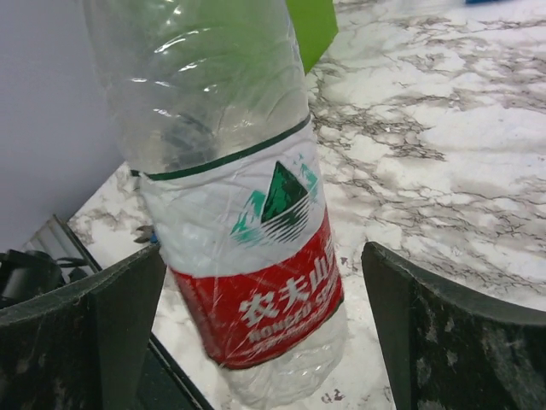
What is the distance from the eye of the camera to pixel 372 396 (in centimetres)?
29.8

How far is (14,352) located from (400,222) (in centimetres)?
36.5

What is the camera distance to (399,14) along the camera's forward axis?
22.89 inches

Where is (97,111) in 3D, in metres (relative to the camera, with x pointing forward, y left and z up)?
(0.658, 0.353, 0.190)

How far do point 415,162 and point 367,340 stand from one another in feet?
0.72

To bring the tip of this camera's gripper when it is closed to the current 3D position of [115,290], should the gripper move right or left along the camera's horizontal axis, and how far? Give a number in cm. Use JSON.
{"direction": "left", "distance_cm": 4.4}

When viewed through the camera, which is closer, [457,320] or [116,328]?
[457,320]

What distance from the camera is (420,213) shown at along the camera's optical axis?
37.2cm

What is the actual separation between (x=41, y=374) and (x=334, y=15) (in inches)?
26.48

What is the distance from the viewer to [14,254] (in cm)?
38.8

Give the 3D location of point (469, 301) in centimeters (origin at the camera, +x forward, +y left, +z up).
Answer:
(8.1, -4.7, -2.3)

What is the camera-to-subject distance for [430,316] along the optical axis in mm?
82

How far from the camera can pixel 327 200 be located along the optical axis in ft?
1.42

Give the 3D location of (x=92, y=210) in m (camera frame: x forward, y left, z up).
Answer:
(0.635, 0.350, -0.006)

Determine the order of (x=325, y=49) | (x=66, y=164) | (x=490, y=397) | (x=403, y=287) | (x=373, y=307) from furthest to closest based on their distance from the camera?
(x=66, y=164), (x=325, y=49), (x=373, y=307), (x=403, y=287), (x=490, y=397)

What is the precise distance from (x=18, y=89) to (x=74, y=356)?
657mm

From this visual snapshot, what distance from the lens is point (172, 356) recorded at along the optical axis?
1.315ft

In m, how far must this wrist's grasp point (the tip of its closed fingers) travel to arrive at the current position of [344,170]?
0.32

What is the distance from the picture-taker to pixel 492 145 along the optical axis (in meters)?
0.38

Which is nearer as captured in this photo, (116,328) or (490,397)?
(490,397)

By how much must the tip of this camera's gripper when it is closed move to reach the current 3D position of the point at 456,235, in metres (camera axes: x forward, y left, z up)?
(0.194, -0.193, -0.009)

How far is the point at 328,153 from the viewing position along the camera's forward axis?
0.47 meters

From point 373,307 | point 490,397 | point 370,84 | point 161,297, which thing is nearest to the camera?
point 490,397

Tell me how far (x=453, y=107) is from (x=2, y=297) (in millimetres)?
585

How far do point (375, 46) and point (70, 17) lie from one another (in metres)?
0.53

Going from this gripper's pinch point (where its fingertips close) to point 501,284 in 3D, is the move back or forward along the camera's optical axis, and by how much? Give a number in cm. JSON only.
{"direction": "forward", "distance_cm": 15.5}

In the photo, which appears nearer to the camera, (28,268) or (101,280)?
(101,280)
